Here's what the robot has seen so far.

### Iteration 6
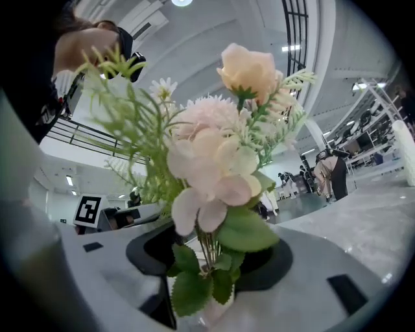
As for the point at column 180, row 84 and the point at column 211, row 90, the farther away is the point at column 211, row 90.
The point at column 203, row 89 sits 3.89 meters from the camera.

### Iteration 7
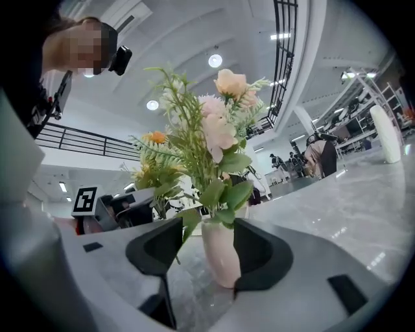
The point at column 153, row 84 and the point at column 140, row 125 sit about 1.93 meters from each other.
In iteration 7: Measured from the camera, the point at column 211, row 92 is 4.44 meters away.
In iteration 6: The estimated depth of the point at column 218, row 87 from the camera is 3.91 meters.
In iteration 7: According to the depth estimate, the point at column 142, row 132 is 3.91 meters from the camera.
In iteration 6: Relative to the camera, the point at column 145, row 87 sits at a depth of 2.93 meters.
